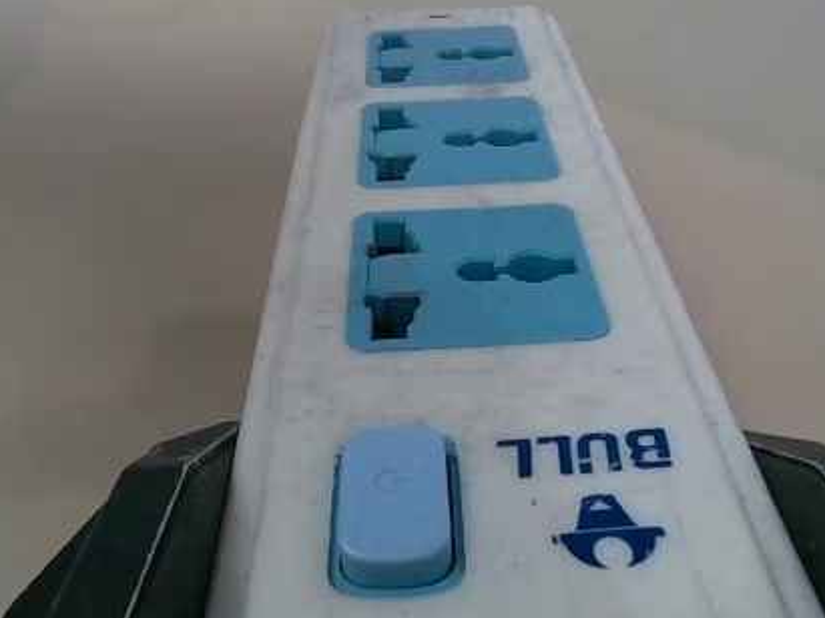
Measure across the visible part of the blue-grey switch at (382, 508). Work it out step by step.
True span ~ 1.0 cm
Edges: (336, 508), (450, 508)
Span in pixels = 450 - 336 = 114 px
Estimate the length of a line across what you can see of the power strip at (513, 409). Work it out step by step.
True span ~ 5.3 cm
Edges: (256, 362), (749, 454)
Span in pixels = sqrt((749 - 256)**2 + (454 - 362)**2) = 502 px
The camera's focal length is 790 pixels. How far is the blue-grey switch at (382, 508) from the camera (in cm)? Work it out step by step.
Depth = focal length * true span / span in pixels = 790 * 1.0 / 114 = 6.9 cm
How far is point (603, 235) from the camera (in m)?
0.11
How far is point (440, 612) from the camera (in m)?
0.07
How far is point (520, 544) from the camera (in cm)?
7.2
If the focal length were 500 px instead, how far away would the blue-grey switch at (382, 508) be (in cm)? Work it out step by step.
Depth = focal length * true span / span in pixels = 500 * 1.0 / 114 = 4.4 cm
